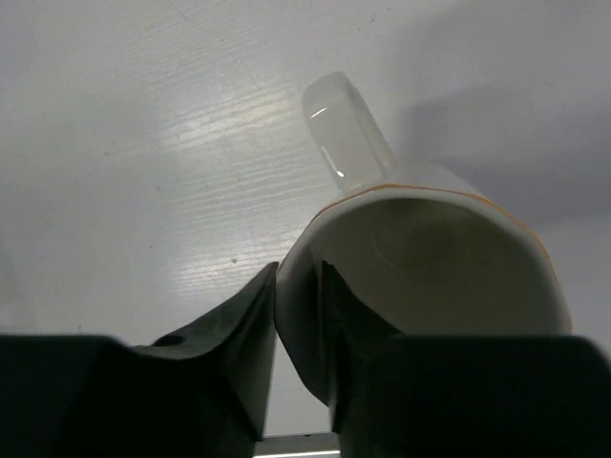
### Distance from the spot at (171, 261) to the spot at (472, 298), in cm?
Best guess: 18.8 cm.

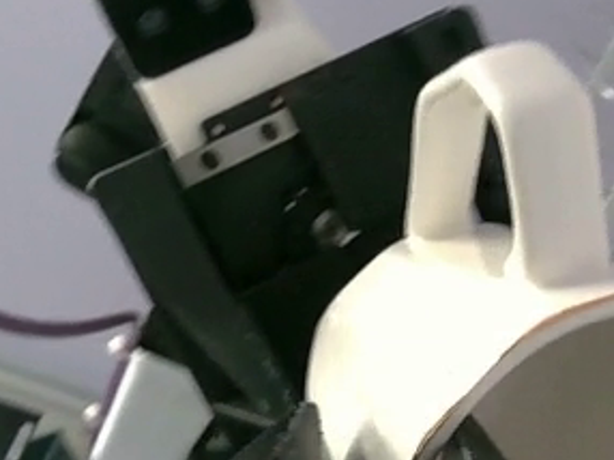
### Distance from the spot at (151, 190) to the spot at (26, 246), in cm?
Best guess: 60.3 cm.

